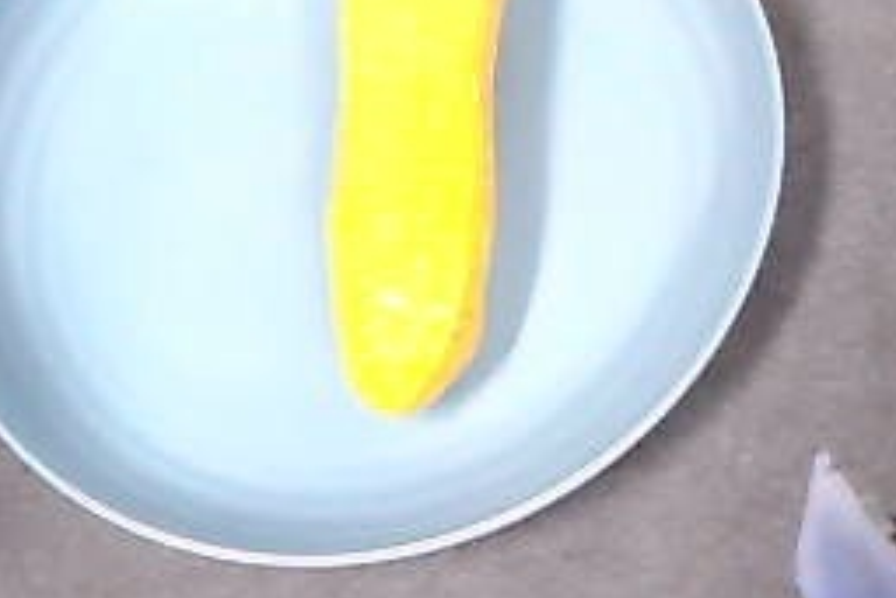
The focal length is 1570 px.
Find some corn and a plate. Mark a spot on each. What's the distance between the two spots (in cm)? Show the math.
Corn: at (414, 138), depth ≈ 34.1 cm
Plate: at (148, 208), depth ≈ 38.5 cm
Offset in the image plane ≈ 6.3 cm
Depth offset = 38.5 - 34.1 = 4.4 cm
Straight-line distance = √(offset in the image plane² + depth offset²) = √(6.3² + 4.4²) = 7.7 cm
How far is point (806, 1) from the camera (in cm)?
37.3
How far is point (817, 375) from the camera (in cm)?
33.5
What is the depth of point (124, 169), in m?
0.391
